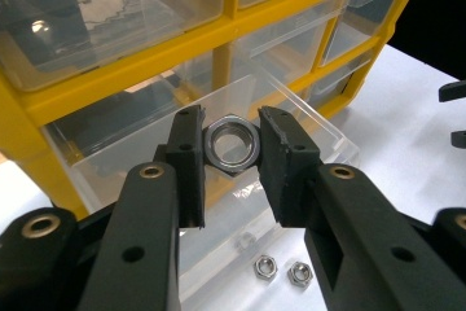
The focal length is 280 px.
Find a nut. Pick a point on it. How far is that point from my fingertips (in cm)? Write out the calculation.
Where the fingertips would meet: at (227, 143), depth ≈ 10.8 cm
Nut: at (266, 266), depth ≈ 28.7 cm
Ahead = object depth - fingertip depth = 28.7 - 10.8 = 17.9 cm
Right of the fingertips ≈ 4.8 cm
Down from the fingertips ≈ 11.8 cm
Total distance = √(ahead² + right² + down²) = √(17.9² + 4.8² + 11.8²) = 22.0 cm
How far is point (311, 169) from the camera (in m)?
0.087
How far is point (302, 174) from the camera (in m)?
0.087
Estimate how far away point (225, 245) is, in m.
0.172
